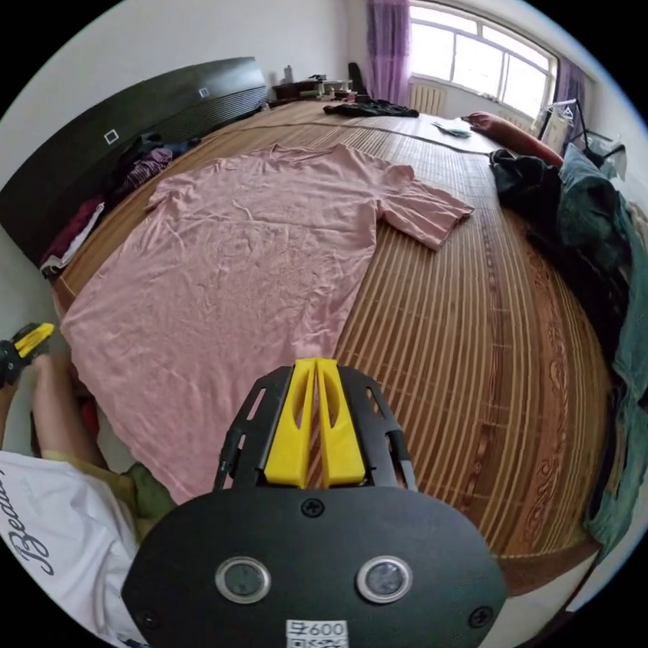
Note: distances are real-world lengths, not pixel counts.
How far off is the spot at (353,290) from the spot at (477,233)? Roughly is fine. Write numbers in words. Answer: thirty-eight centimetres
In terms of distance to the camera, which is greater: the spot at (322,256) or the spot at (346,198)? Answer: the spot at (346,198)
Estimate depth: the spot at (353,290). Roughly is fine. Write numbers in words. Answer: thirty-six centimetres
